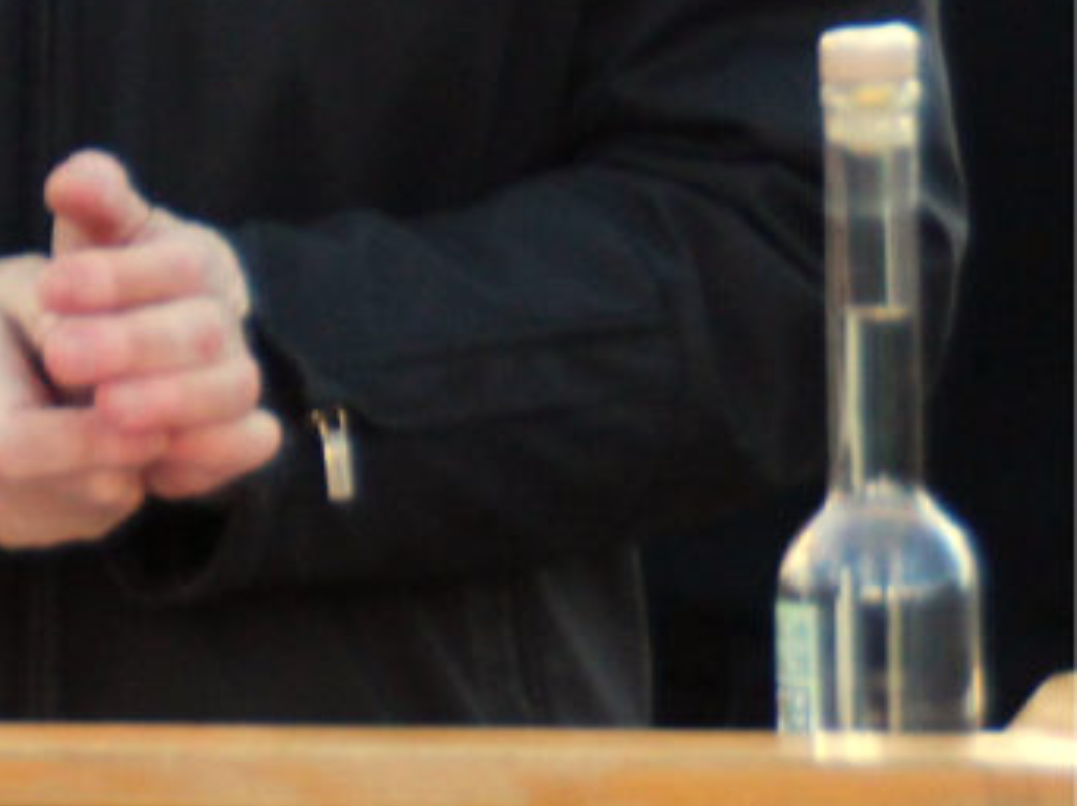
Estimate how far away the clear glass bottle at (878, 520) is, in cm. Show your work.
Endpoints: (882, 24), (878, 735)
True size: about 29.1 cm
Apparent size = sqrt((882 - 878)^2 + (735 - 24)^2) = 711 px
Focal length: about 9330 px
Depth = focal length * true size / apparent size = 9330 * 29.1 / 711 = 381.9 cm
